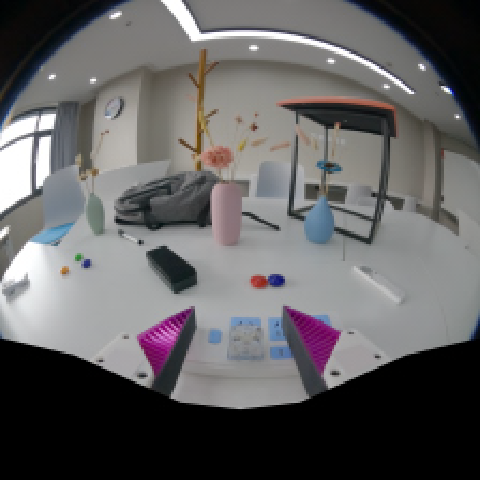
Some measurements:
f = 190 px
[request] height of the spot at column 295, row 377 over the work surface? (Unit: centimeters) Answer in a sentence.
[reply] It's 0.0 cm up.
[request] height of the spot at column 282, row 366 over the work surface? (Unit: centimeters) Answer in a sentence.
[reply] It's 3.1 cm up.
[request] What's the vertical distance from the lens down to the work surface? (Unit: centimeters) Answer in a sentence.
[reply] It's 21.0 cm up.
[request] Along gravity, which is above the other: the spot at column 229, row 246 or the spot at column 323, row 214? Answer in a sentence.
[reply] It's the spot at column 323, row 214.
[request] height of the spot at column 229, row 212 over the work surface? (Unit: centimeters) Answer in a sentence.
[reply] It's 8.7 cm up.
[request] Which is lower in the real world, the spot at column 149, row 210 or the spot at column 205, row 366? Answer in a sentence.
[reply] The spot at column 205, row 366 is lower.
